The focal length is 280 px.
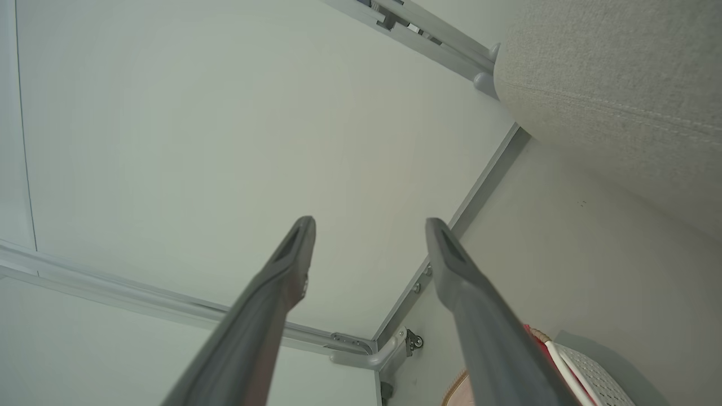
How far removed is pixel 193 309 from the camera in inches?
32.72

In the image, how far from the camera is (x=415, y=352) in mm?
874

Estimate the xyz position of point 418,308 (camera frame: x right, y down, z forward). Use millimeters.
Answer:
(197, 367, 952)

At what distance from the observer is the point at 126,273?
2.775ft

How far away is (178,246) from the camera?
81.4 cm

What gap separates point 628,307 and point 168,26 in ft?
3.26

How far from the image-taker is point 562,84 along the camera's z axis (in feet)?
0.85

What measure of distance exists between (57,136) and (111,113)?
16.1cm

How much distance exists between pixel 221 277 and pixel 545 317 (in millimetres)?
873

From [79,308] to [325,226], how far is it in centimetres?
68.5

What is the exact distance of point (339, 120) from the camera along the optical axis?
26.67 inches

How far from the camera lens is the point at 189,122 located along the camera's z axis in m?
0.66

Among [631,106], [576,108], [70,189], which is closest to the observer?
[631,106]

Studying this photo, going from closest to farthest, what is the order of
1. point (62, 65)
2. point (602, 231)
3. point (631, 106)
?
point (631, 106), point (602, 231), point (62, 65)

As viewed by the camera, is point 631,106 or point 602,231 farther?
point 602,231

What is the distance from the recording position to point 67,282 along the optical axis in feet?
2.33

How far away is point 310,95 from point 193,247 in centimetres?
57.1

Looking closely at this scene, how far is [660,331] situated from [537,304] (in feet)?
0.67

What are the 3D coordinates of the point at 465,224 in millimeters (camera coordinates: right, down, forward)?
(319, 68, 846)

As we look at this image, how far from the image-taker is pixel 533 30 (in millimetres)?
301

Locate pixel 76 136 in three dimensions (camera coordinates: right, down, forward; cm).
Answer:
(-70.5, -16.5, 64.8)

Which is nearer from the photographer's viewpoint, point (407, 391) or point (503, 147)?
point (503, 147)

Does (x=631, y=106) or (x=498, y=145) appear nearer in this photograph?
(x=631, y=106)
